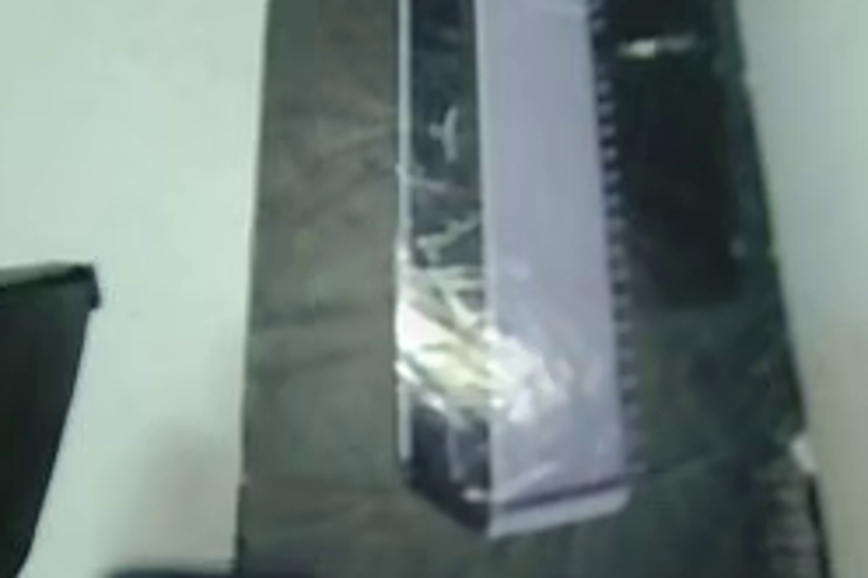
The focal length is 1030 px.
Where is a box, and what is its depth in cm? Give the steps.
Position in the image: (519, 376)
Opposite edges: (253, 275), (763, 205)
Span in pixels = sqrt((763 - 253)^2 + (275 - 205)^2) = 515 px
Physical span ≈ 5.2 cm
Distance from the camera = focal length * physical span / span in pixels = 1030 * 5.2 / 515 = 10.4 cm
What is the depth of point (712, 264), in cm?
10.2
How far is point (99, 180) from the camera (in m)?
0.156
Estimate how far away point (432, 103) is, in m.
0.113
